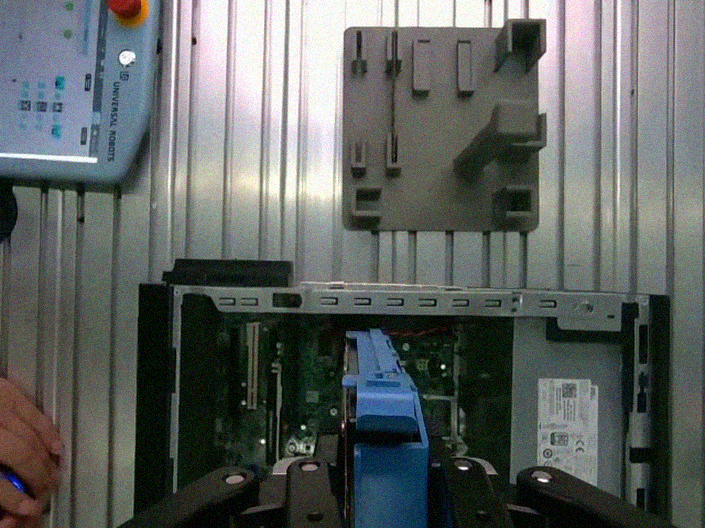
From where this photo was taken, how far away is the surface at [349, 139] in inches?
18.3 inches
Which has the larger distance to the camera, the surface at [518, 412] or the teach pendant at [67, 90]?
the teach pendant at [67, 90]
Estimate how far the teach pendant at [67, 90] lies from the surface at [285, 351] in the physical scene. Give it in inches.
13.7 inches
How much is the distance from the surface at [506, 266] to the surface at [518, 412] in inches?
7.8 inches
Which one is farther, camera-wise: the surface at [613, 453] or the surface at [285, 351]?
the surface at [285, 351]
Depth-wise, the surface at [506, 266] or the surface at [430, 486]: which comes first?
the surface at [430, 486]
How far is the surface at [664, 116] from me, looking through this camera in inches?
18.6 inches
